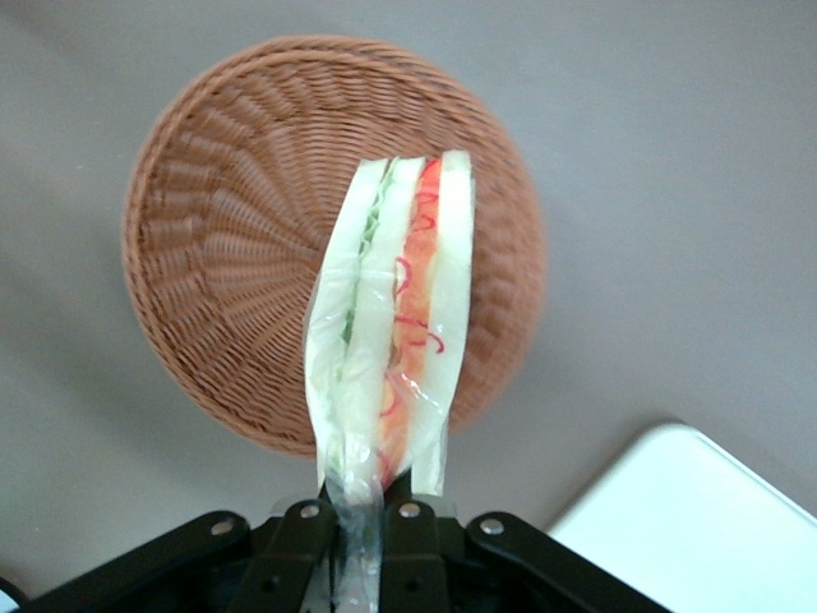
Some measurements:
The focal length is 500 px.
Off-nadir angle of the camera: 14°
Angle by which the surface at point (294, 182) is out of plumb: 87°
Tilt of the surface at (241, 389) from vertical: 33°
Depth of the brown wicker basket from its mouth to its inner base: 1.8 inches
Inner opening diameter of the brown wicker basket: 10.6 inches
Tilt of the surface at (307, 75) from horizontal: 58°
